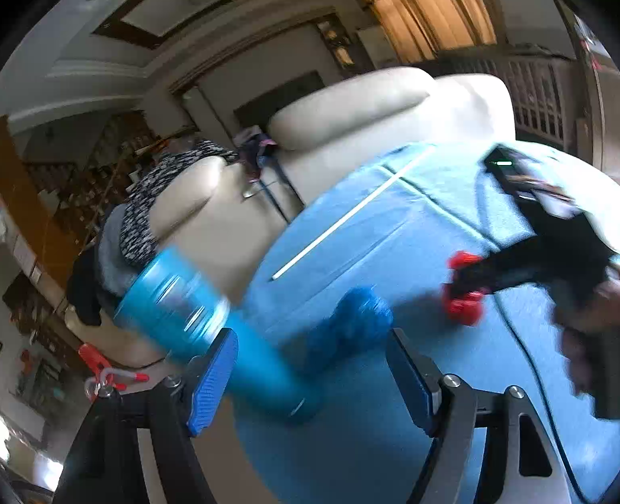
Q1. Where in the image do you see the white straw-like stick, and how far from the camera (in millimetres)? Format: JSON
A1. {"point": [350, 215], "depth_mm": 509}

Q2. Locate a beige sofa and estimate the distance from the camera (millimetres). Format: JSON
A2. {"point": [350, 124], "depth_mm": 596}

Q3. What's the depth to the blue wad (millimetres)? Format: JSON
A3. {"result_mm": 248}

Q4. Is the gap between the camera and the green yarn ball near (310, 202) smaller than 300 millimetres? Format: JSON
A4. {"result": null}

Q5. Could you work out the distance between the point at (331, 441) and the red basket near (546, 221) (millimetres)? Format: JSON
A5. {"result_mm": null}

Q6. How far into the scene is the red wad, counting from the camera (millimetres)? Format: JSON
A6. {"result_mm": 209}

